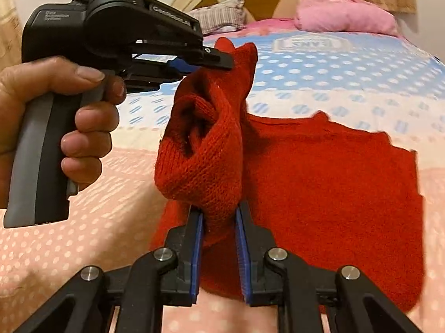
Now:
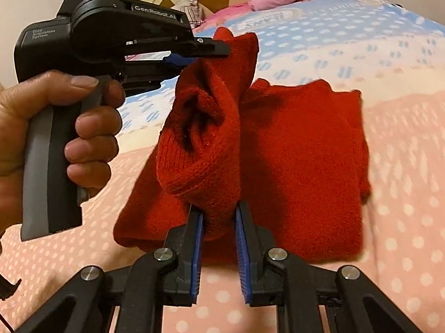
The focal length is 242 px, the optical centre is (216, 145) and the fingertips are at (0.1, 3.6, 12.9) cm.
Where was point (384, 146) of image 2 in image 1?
[431, 213]
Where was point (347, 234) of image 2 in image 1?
[403, 291]
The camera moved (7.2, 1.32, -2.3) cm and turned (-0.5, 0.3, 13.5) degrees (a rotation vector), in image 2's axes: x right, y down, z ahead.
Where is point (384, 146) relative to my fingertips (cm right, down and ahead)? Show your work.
In image 1: (431, 213)
Lens distortion: too large to triangulate
Depth by eye ≈ 18.4 cm
Right of the camera ≈ 15.4 cm
Down from the camera ≈ 0.1 cm
From the fingertips = (right, down, depth) - fingertips = (15.4, 0.1, 18.4) - (0.1, 3.6, 12.9) = (15.3, -3.5, 5.5) cm
Between the fingers? no
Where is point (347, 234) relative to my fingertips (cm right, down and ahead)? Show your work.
In image 1: (403, 291)
Lens distortion: too large to triangulate
Depth by eye ≈ 12.6 cm
Right of the camera ≈ 8.1 cm
Down from the camera ≈ 5.5 cm
From the fingertips = (right, down, depth) - fingertips = (8.1, 5.5, 12.6) - (0.1, 3.6, 12.9) = (8.0, 1.9, -0.3) cm
Between the fingers? no
